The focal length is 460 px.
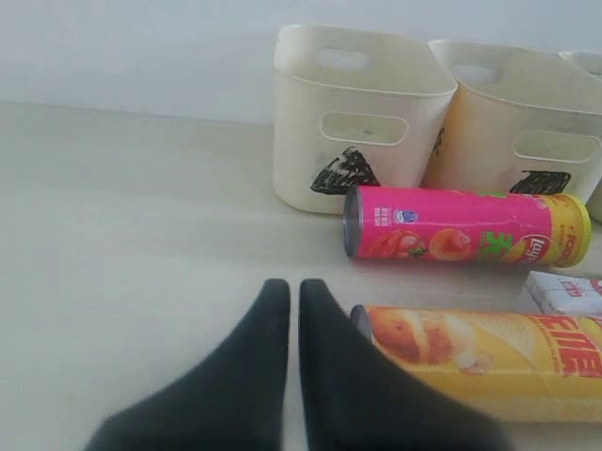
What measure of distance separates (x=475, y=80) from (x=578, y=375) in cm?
45.4

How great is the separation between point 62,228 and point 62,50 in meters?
0.315

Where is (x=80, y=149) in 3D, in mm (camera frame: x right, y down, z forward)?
(-259, -64, 553)

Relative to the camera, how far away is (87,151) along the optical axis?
55.0cm

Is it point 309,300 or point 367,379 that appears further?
point 309,300

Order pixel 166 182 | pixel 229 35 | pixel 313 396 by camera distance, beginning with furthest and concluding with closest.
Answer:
1. pixel 229 35
2. pixel 166 182
3. pixel 313 396

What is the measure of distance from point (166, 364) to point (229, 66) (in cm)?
43.4

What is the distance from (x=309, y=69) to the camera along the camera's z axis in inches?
24.69

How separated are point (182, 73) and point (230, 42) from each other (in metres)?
0.080

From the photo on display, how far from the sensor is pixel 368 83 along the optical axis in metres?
0.635

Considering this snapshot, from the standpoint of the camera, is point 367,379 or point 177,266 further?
point 177,266

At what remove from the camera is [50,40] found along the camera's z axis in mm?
613

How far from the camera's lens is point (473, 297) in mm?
409

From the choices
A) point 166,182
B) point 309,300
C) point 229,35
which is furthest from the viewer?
point 229,35

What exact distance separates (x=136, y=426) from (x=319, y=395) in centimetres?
2.4

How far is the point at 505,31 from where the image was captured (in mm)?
613

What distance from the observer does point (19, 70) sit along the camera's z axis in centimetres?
63.3

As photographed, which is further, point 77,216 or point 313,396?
point 77,216

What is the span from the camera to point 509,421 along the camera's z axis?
0.941 ft

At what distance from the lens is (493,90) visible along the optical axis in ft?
2.080

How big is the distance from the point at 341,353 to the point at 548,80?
1.982 ft

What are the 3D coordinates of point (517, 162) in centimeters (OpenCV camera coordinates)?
(20.4, -3.9, 43.5)

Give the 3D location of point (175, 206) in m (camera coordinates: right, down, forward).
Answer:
(-0.126, 0.002, 0.475)
